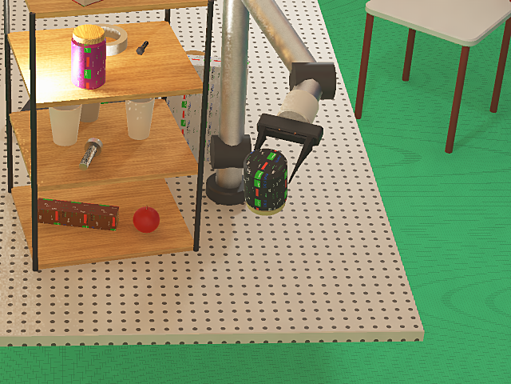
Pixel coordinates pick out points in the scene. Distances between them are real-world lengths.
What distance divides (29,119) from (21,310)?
47.3cm

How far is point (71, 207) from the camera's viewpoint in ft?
10.907

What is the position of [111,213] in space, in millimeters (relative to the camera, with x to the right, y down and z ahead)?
(-324, 48, 3317)

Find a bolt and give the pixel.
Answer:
[90,152]

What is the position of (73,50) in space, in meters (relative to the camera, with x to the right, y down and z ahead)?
(-0.371, -0.287, 3.005)

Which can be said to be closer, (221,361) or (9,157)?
(9,157)

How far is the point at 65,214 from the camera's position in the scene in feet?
10.870

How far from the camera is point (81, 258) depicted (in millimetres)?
3229

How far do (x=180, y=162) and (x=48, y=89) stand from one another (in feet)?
1.146

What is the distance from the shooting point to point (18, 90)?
3.855m

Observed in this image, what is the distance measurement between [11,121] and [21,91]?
1.816 feet

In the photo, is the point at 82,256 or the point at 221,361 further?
the point at 221,361

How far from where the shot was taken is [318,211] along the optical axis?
3474mm

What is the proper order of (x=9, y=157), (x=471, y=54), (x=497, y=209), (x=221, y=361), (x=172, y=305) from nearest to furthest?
(x=172, y=305) → (x=9, y=157) → (x=221, y=361) → (x=497, y=209) → (x=471, y=54)

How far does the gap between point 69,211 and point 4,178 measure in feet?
0.887

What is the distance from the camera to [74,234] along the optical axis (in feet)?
10.845

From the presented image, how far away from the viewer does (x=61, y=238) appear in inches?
129.50

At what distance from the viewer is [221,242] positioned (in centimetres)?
333.9

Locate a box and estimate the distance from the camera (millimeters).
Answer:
(77, 214), 3311 millimeters
